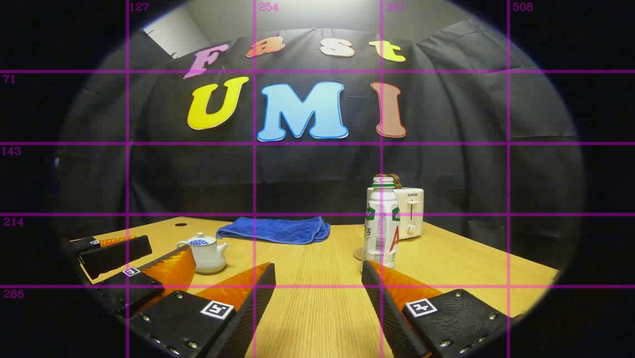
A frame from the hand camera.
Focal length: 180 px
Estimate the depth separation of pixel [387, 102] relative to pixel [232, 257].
36.0 cm
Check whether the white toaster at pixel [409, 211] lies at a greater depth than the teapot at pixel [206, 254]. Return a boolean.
true
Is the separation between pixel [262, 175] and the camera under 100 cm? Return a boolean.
true
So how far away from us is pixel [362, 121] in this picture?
67.2 cm
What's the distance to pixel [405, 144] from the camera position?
68.8 cm
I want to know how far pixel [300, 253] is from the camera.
38.4 cm
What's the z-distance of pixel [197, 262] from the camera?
22.9 cm
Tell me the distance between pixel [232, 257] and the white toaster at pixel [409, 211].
47.2 cm
